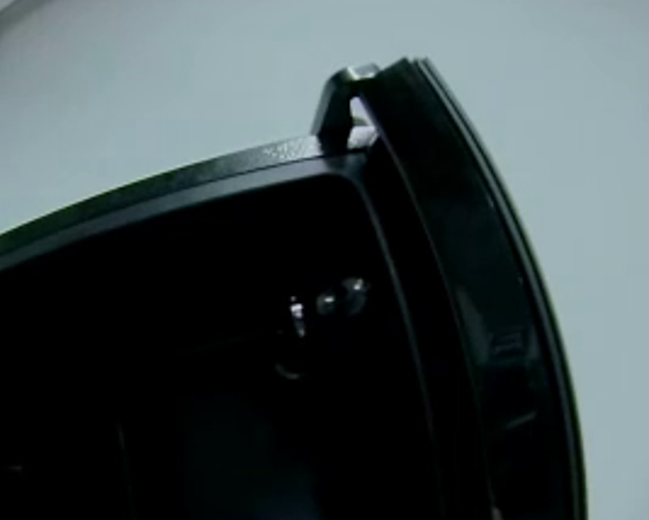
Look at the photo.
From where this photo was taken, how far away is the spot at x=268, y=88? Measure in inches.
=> Around 35.8in.
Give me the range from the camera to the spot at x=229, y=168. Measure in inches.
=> 9.3in.
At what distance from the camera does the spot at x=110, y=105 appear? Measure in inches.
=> 35.2in.
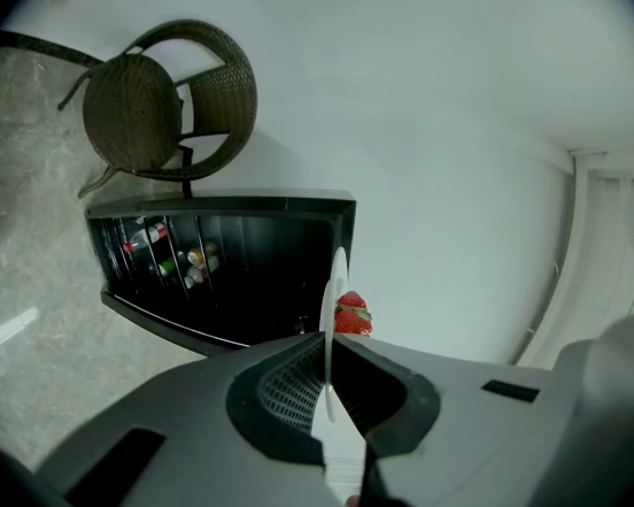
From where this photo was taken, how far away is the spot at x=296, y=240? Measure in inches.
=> Around 23.0in.
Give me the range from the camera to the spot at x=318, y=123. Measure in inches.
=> 25.3in.
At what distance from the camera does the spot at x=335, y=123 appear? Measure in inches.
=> 24.9in.
